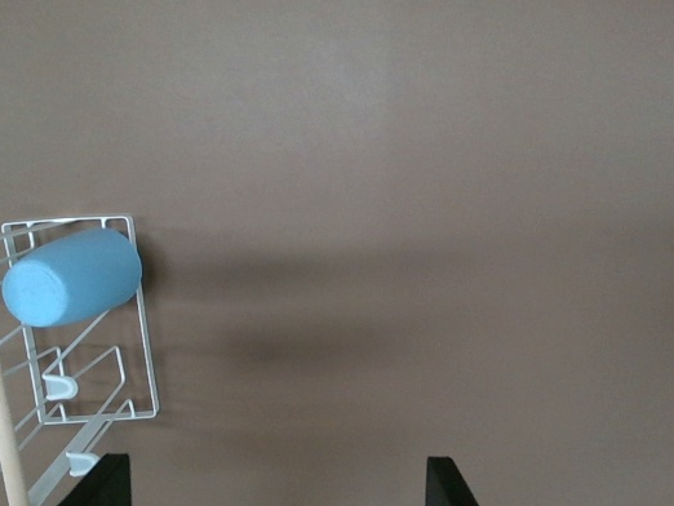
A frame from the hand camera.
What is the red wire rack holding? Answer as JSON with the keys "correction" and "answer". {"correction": "The wire rack is white, not red.", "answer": "a blue cup-like object"}
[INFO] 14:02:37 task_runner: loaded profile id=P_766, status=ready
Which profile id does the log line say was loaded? P_766
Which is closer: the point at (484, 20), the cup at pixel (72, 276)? the cup at pixel (72, 276)
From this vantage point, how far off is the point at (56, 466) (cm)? approx. 44.2 cm
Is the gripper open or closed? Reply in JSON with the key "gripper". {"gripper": "open"}
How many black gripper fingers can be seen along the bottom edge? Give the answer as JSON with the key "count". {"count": 2}
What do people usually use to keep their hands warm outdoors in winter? Gloves or mittens
